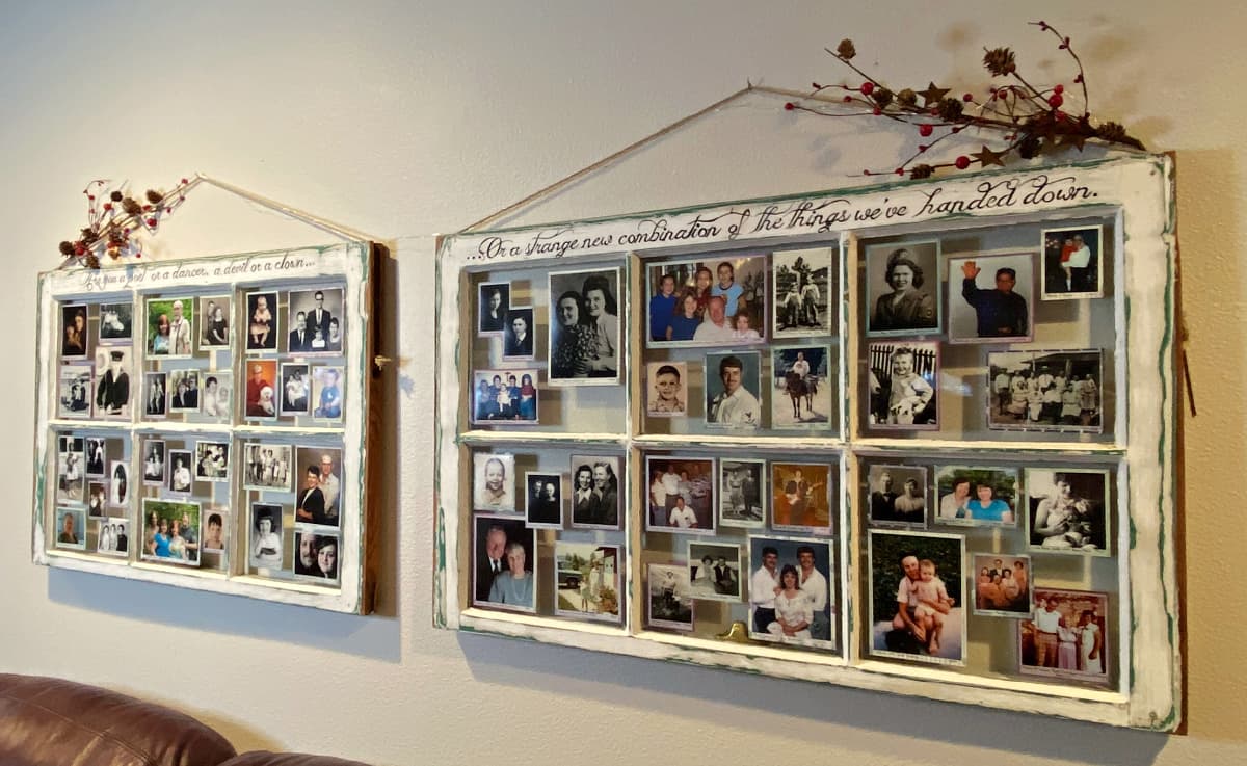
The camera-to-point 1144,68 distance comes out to 1.23 meters.
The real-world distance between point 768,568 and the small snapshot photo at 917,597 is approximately 0.18 meters.
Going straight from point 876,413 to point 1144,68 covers 0.47 meters.
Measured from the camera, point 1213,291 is 1.21 meters away.
